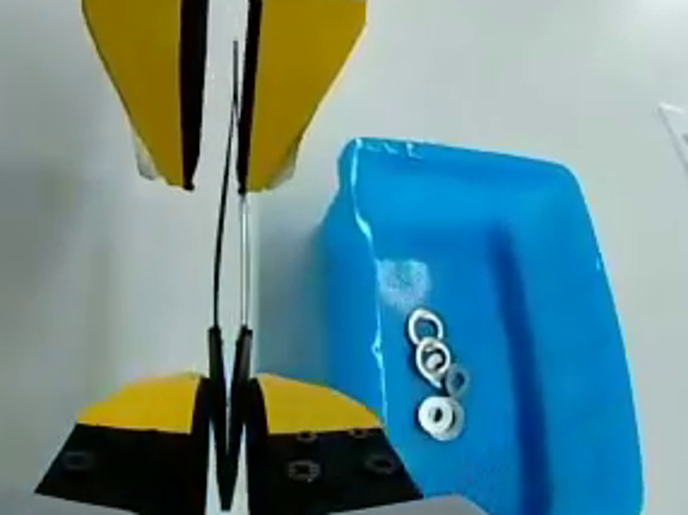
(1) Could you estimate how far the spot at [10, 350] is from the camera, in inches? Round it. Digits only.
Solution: 6
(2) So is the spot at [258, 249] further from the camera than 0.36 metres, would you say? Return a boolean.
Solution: false
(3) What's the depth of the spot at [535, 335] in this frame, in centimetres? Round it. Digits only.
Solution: 24
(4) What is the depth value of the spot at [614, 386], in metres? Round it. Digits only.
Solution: 0.19
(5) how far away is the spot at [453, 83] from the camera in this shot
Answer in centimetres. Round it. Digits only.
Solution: 31
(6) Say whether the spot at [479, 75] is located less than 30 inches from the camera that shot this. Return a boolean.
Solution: true
